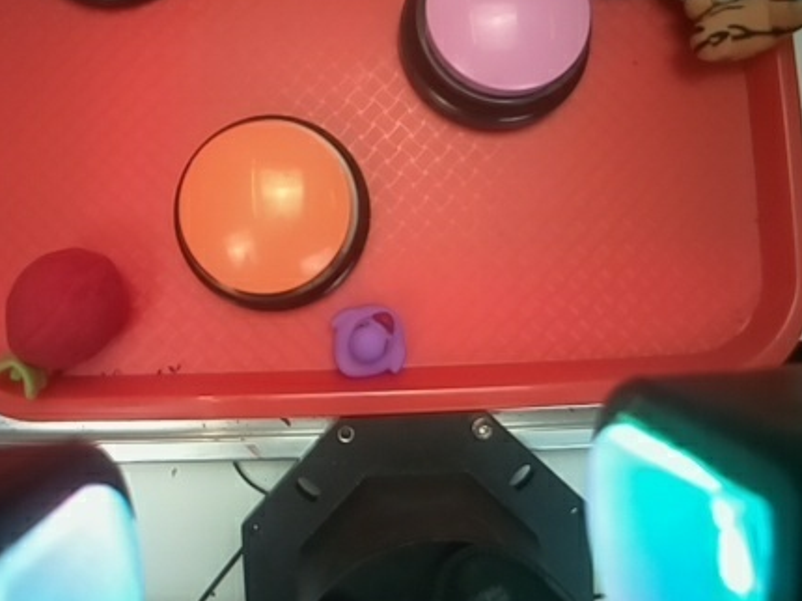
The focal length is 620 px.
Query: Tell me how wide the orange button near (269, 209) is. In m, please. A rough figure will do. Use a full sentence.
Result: The physical width of the orange button near (269, 209) comes out to 0.08 m.
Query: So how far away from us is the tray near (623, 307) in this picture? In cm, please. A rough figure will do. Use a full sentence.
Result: The range from the camera to the tray near (623, 307) is 29 cm.
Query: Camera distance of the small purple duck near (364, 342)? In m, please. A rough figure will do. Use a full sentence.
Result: From the lens, the small purple duck near (364, 342) is about 0.27 m away.
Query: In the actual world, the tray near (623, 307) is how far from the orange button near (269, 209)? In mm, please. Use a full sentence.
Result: Measured point to point, the tray near (623, 307) and the orange button near (269, 209) are 169 mm apart.
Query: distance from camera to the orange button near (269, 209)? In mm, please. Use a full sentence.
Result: Along the camera's viewing axis, the orange button near (269, 209) is 254 mm out.
